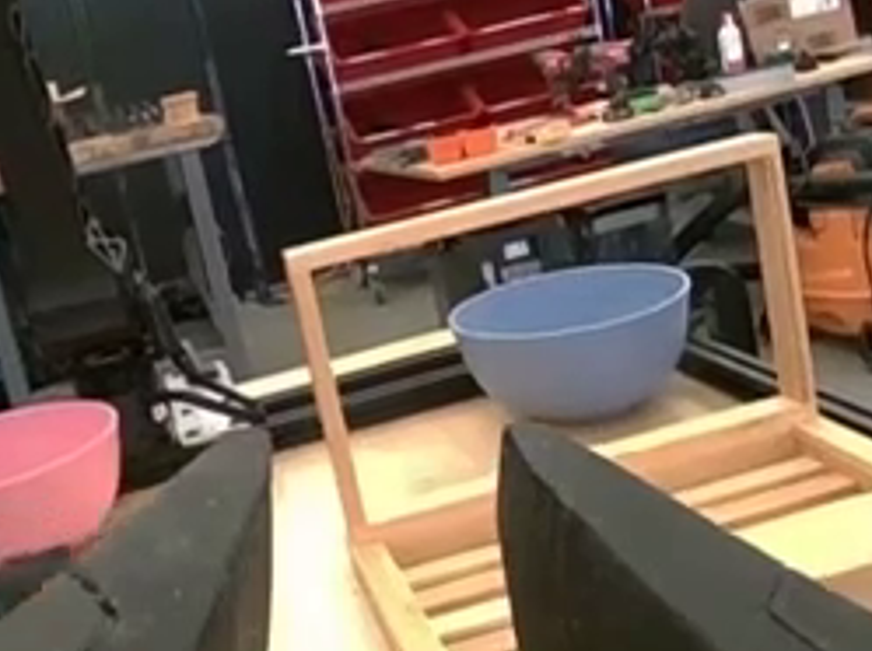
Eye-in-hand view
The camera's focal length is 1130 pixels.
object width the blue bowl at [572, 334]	13.4 centimetres
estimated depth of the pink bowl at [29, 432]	73.9 centimetres
